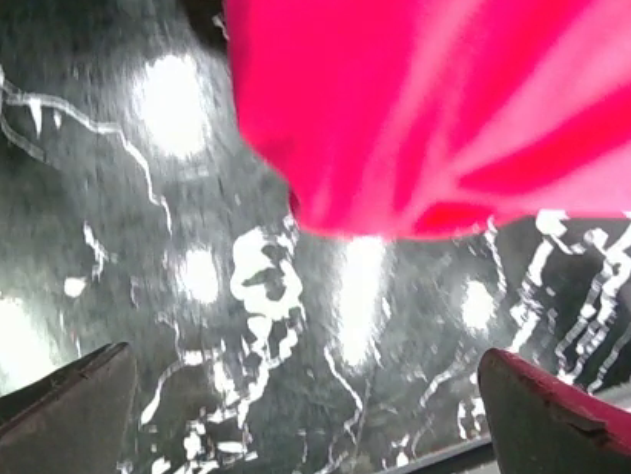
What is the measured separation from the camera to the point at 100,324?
7.71 inches

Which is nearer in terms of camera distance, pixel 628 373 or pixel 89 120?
pixel 89 120

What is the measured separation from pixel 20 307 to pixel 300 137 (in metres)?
0.107

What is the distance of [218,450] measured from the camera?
10.56 inches

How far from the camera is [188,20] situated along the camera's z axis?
14.7 cm

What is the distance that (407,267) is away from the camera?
0.236 metres

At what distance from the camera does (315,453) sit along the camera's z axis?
30.4 cm

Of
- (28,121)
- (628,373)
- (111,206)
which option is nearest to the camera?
(28,121)

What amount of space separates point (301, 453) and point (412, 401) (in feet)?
0.208

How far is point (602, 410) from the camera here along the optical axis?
10.0cm

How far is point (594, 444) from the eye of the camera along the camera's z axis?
88mm

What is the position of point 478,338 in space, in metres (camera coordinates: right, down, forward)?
(0.080, 0.050, 0.290)

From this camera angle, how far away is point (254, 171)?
0.181 meters

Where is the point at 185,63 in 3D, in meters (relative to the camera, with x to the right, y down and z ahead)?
(-0.033, -0.043, 0.153)

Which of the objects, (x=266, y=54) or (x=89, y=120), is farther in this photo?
(x=89, y=120)

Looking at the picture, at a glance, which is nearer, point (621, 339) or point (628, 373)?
point (621, 339)

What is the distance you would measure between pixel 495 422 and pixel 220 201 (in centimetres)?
10.1

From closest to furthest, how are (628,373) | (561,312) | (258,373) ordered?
(258,373) → (561,312) → (628,373)

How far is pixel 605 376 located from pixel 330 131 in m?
0.330

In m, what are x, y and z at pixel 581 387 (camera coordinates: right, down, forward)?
(0.171, 0.097, 0.377)

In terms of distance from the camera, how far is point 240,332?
0.223 meters

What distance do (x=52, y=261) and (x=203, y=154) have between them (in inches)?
2.14

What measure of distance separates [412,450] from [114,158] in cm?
25.9
